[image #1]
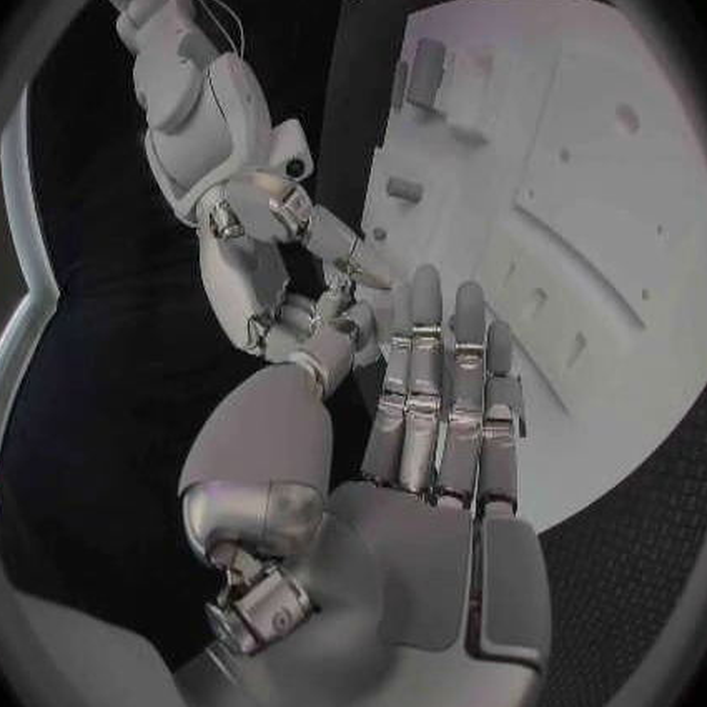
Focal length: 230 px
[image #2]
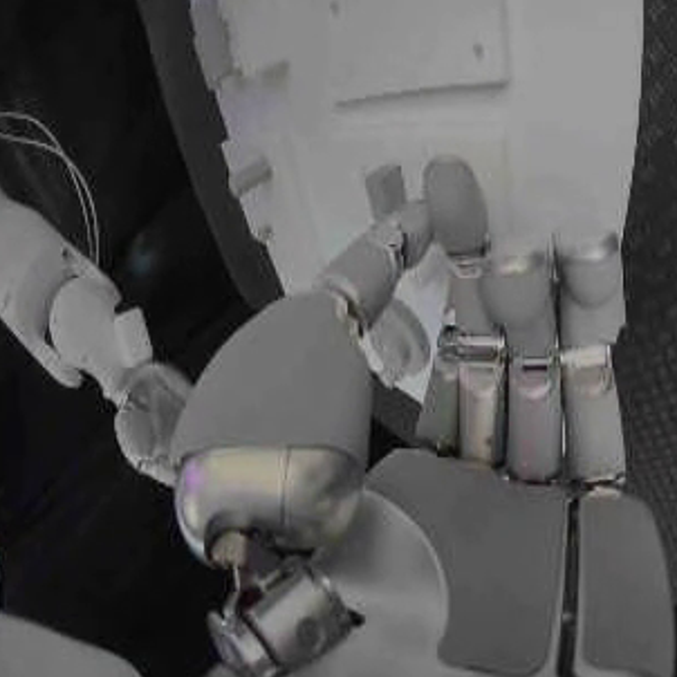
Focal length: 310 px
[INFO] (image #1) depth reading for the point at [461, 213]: 7 inches
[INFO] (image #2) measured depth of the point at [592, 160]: 3 inches
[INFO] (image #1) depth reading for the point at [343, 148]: 15 inches
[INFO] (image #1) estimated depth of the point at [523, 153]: 4 inches
